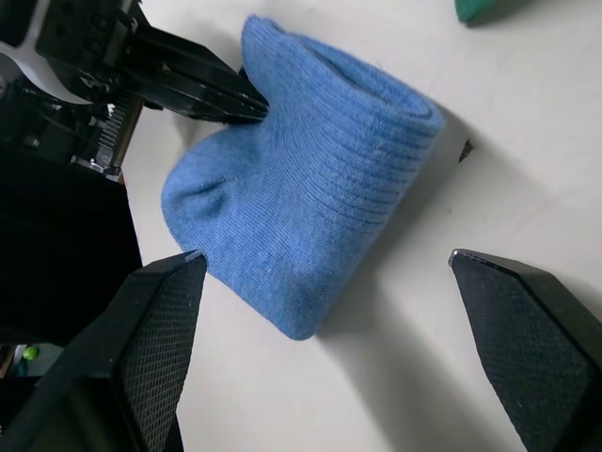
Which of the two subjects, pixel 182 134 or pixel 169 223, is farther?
pixel 182 134

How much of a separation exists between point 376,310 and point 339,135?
5.6 centimetres

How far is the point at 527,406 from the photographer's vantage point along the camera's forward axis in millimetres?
69

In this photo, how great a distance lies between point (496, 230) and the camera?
0.099m

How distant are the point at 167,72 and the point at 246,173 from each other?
0.062 meters

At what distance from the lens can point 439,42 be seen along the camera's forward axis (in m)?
0.123

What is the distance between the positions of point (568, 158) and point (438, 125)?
3.4 cm

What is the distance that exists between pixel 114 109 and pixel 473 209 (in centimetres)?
18.1

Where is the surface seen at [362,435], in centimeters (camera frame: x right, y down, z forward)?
(1.9, 6.4, 11.1)

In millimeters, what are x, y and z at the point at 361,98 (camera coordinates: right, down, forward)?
(16, -33, 94)

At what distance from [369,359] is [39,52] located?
173mm

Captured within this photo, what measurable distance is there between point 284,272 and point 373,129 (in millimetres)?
56

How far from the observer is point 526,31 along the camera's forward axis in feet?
0.346

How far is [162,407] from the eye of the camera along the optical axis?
0.070 meters

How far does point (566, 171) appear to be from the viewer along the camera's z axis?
91 mm

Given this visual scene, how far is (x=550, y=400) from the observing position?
6.3 cm

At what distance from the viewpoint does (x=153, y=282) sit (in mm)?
72

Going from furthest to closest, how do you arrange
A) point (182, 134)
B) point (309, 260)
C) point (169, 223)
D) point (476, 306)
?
point (182, 134), point (169, 223), point (309, 260), point (476, 306)

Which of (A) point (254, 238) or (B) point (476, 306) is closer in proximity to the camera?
(B) point (476, 306)

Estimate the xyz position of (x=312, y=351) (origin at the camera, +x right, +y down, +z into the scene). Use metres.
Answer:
(0.004, 0.044, 0.129)

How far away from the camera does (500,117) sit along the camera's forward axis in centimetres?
10.5

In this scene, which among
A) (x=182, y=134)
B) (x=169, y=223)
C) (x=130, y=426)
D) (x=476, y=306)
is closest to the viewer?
(x=130, y=426)
